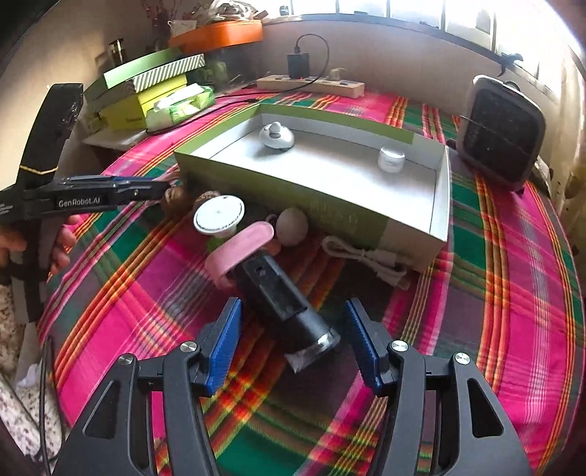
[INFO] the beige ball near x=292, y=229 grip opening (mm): 21
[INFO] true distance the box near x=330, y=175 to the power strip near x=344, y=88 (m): 0.315
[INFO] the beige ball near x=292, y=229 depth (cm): 14.2
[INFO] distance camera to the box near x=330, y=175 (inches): 7.9
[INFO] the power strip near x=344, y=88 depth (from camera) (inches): 14.6
